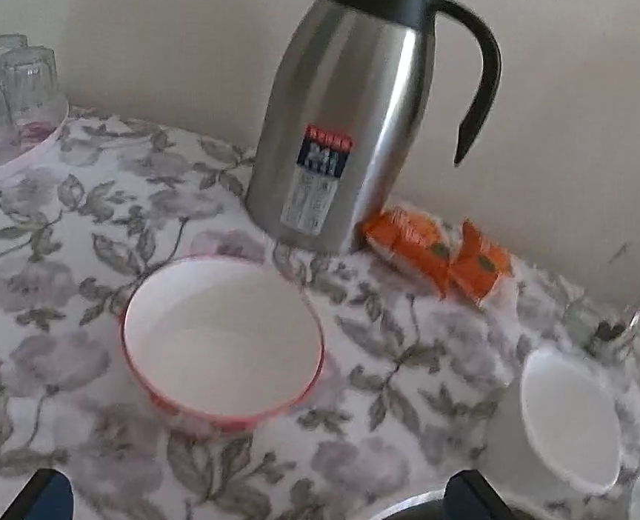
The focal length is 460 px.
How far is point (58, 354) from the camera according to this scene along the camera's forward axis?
0.258m

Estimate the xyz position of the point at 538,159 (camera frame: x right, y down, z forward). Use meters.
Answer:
(0.264, -0.129, 0.496)

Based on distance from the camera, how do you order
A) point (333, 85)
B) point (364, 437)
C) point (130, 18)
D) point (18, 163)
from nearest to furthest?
point (364, 437) → point (333, 85) → point (18, 163) → point (130, 18)

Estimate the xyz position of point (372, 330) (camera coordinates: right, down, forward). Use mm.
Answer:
(42, 55, 358)

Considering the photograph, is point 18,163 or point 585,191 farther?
point 585,191

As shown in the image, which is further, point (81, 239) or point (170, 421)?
point (81, 239)

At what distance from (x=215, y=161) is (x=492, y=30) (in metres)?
0.337

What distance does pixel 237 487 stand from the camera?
0.236 meters

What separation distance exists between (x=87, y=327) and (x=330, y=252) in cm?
21.9

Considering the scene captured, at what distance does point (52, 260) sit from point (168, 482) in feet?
0.663

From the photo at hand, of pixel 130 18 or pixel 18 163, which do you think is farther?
pixel 130 18

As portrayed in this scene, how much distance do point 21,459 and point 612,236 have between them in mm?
679

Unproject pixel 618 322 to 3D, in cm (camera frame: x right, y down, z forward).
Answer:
(31.4, 4.8, 39.8)

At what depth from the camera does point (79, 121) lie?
478 mm

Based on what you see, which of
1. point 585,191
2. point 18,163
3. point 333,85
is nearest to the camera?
point 333,85

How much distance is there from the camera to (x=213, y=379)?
0.925 ft

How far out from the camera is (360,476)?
26.5 cm

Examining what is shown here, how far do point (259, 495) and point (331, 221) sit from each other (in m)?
0.231

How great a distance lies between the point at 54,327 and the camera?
0.894 feet

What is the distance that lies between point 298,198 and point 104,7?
1.148 ft

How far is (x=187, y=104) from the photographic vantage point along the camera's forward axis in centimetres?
51.2

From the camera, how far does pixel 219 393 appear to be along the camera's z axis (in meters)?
0.276

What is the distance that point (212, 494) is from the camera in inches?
8.96
